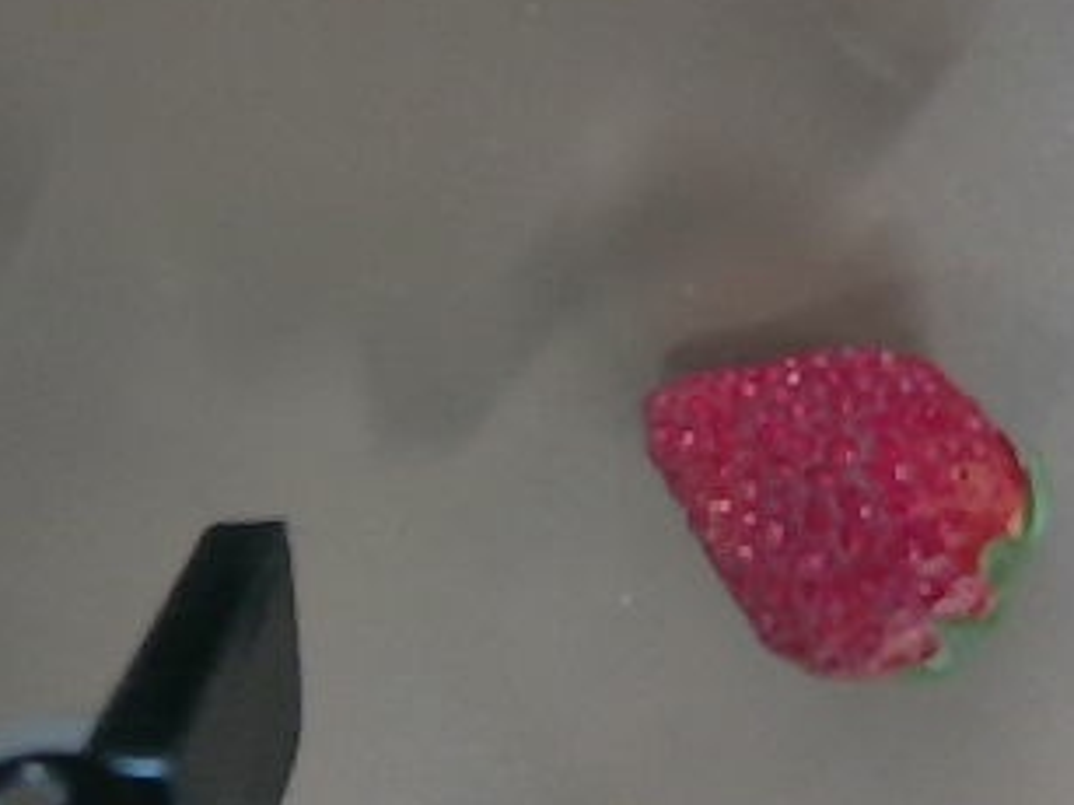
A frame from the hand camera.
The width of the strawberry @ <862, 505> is 29 millimetres.
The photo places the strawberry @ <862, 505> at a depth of 149 millimetres.
